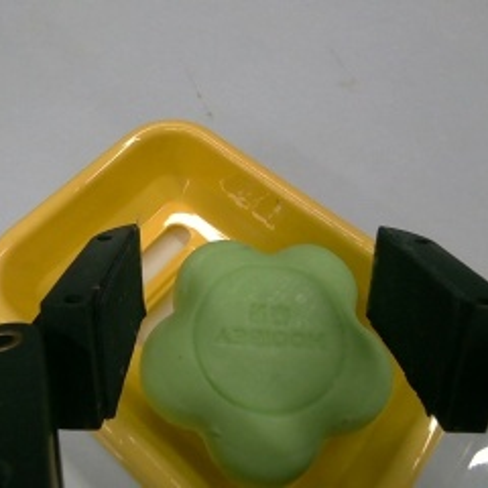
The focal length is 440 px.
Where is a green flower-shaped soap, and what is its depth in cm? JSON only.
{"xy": [265, 364], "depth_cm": 10.6}
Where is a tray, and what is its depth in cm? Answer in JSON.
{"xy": [173, 181], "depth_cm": 16.9}
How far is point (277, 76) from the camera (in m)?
0.220
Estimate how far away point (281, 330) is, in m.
0.110
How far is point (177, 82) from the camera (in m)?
0.217
